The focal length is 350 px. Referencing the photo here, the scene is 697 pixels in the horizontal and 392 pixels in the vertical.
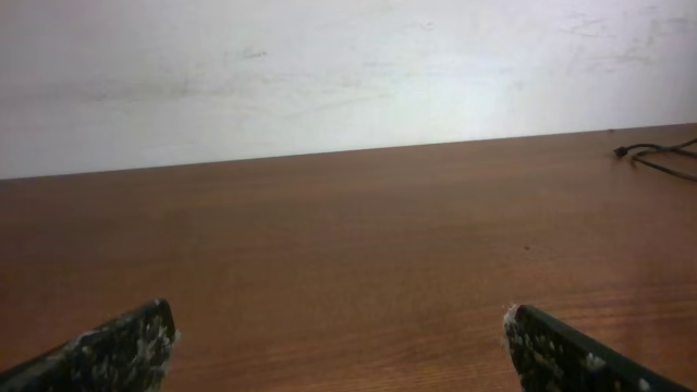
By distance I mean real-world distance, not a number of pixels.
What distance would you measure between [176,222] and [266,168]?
0.175m

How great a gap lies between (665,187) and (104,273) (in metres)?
0.720

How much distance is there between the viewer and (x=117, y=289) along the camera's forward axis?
35.0 cm

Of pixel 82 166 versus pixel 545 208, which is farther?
pixel 82 166

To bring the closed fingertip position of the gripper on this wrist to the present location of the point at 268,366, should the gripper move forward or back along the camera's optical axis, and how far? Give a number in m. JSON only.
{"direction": "forward", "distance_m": 0.177}

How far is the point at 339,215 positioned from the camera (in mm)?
455

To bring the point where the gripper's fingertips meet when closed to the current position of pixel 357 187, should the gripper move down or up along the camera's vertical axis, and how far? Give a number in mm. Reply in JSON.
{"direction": "up", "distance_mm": 47}

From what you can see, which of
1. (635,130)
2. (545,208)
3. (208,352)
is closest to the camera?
(208,352)

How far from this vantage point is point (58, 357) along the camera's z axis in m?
0.062

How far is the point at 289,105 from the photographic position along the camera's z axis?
584 mm

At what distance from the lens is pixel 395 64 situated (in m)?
0.575

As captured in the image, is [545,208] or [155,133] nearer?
[545,208]

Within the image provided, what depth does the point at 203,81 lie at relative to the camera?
0.547m

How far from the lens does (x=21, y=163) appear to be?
0.569 meters

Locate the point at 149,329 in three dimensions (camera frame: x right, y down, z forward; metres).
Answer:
(-0.047, 0.031, 0.083)

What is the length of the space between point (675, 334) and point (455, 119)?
437mm

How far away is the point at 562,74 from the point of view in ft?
2.035

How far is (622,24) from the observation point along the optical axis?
590 mm

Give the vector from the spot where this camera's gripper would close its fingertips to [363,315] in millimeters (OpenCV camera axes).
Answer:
(13, 71, 217)

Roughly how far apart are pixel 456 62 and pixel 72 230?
609 mm

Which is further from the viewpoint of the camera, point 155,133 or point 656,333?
point 155,133

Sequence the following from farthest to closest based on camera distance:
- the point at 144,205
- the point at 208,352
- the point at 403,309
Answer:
the point at 144,205 → the point at 403,309 → the point at 208,352

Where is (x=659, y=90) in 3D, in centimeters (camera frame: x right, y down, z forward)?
(58.7, -20.0, 66.1)

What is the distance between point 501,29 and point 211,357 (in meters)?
0.609

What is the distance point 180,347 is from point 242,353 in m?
0.053

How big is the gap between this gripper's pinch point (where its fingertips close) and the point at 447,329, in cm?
23.2

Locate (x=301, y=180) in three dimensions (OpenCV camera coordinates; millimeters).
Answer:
(-74, -25, 543)
